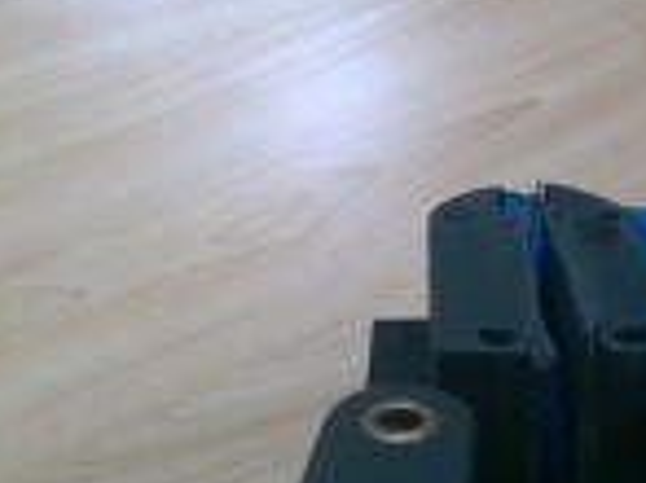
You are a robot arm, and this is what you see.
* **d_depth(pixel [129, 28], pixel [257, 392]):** 126mm
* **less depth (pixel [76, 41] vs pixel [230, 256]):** Pixel [230, 256]
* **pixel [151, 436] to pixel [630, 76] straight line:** 224mm
